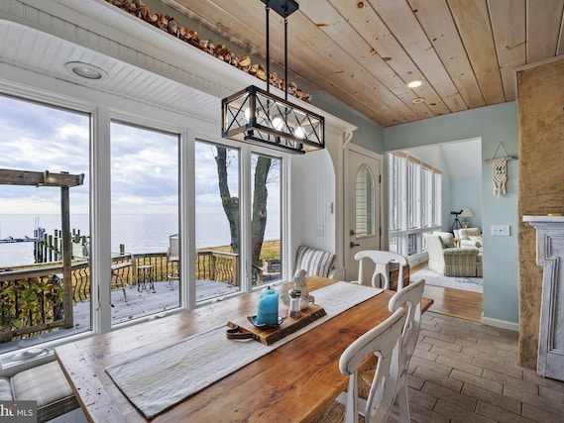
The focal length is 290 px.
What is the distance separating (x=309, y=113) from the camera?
1.55 m

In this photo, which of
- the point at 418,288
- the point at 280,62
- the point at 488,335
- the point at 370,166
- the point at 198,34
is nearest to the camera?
the point at 418,288

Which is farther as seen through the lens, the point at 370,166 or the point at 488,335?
the point at 370,166

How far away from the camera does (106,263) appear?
1.85m

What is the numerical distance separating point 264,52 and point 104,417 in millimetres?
2349

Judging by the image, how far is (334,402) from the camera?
1293mm

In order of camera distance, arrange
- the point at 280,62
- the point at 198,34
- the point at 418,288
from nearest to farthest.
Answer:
the point at 418,288 < the point at 198,34 < the point at 280,62

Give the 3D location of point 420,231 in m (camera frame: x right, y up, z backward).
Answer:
(3.37, -0.48, -6.93)

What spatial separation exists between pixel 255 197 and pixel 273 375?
1977mm

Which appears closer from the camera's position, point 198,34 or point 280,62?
point 198,34

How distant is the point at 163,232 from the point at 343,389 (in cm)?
171

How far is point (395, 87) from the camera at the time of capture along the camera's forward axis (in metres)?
2.85

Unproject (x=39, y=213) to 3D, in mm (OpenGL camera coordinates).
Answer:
(-1400, -11, -1676)

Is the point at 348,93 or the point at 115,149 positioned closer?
the point at 115,149

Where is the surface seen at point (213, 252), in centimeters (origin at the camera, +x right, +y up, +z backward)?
(-59, -35, -251)

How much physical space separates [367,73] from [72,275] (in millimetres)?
2732

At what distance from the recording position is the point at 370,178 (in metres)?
3.88

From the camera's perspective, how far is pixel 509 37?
2.00 meters

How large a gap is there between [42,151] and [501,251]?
4143 mm

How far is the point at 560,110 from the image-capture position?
7.33 feet

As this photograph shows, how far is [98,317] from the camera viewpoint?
1.81m

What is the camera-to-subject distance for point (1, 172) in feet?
5.04

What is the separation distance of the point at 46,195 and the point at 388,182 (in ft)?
12.9
